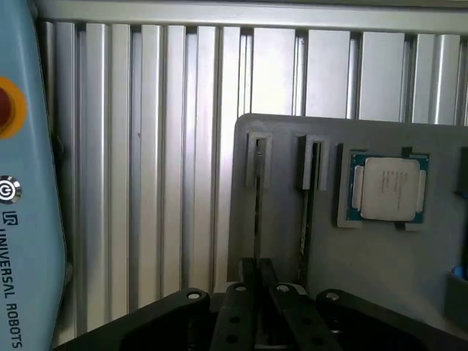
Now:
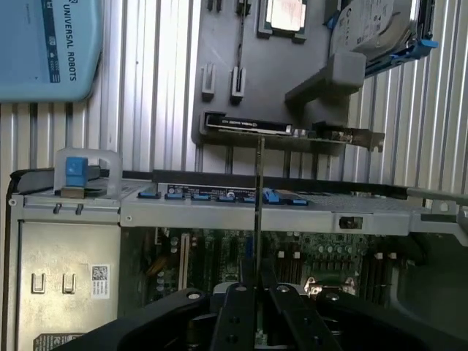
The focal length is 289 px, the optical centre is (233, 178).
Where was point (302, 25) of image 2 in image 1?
[419, 209]
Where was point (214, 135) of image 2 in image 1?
out of view
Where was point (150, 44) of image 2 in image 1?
[149, 246]
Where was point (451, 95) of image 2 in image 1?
out of view
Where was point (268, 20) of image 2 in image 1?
[354, 205]
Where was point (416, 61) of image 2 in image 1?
out of view
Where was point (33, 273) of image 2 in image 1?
out of view
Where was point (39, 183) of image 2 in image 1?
out of view
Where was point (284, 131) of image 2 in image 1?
out of view
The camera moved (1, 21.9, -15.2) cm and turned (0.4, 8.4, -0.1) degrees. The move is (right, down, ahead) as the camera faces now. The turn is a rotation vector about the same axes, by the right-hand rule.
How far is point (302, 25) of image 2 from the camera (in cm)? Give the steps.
Match in image 1: (419, 209)
Lens distortion: small
Corrected for the turn = (419, 209) rotated by (-0.4, -8.4, 0.1) degrees = (364, 209)
Disparity in y = 209 - 25 = 184 px
Pixels from centre = 209 - 178 = 31 px
Depth = (focal length · move down - pixels from centre · move ahead) / disparity = (289 · 21.9 - 31 · (-15.2)) / 184 = (6329.1 - (-471.2)) / 184 = 6800.3 / 184 = 37.0 cm
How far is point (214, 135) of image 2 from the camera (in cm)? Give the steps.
Match in image 1: out of view, so can't triangulate
Depth ≈ 36.1 cm
